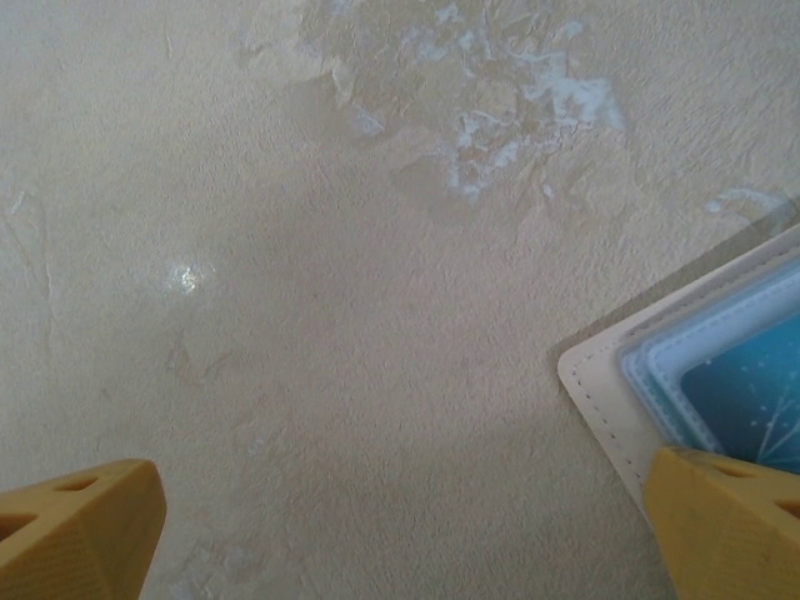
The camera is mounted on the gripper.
To center the blue card at pixel (743, 393) on the tool axis, the gripper moves 64 millimetres to the right and 17 millimetres up.
